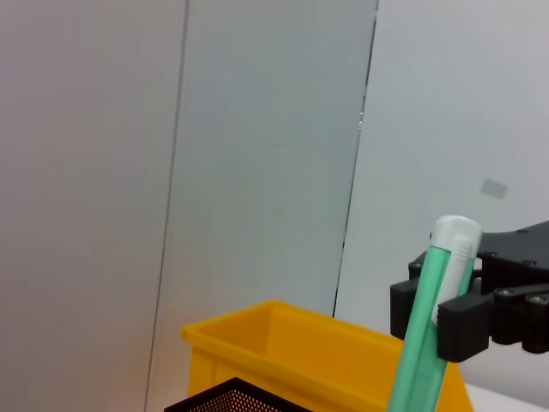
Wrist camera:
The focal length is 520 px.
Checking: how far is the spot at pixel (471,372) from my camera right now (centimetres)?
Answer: 74.1 cm
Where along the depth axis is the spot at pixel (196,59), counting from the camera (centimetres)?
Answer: 46.8 cm
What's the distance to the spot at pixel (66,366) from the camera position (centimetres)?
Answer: 39.9 cm
